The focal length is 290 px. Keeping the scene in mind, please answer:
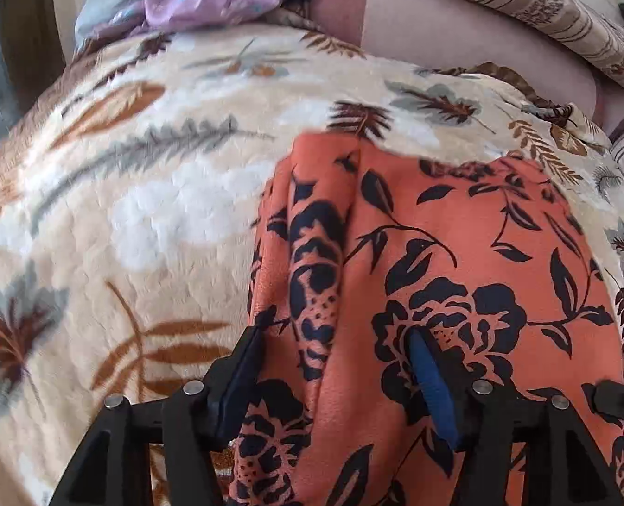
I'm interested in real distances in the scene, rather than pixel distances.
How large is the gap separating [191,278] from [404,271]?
11.6 cm

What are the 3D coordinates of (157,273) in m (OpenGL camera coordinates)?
(-0.093, -0.012, -0.152)

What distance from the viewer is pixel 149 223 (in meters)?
0.170

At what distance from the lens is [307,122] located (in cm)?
24.3

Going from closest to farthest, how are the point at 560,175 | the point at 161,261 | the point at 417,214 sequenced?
the point at 417,214 < the point at 161,261 < the point at 560,175

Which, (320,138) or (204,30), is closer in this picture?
(320,138)

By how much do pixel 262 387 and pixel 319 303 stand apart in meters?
0.039

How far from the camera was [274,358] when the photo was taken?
0.339 feet

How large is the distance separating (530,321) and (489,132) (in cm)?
30.2

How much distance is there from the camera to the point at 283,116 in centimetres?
24.3

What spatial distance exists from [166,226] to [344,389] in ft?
0.492

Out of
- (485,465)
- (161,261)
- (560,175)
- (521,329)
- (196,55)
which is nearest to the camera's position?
(485,465)

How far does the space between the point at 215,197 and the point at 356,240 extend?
11.7 cm

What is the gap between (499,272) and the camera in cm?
10.5

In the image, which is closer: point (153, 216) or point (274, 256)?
point (274, 256)

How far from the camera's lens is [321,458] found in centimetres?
7.8

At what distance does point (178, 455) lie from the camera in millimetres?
48

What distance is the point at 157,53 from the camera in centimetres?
31.9

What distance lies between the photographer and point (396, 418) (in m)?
0.083

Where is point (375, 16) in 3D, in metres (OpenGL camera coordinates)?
(0.099, 0.410, -0.355)

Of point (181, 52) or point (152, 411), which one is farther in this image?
point (181, 52)

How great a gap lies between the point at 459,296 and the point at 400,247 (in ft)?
0.107

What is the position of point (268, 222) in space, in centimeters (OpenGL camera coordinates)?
(-2.0, 1.4, -13.0)
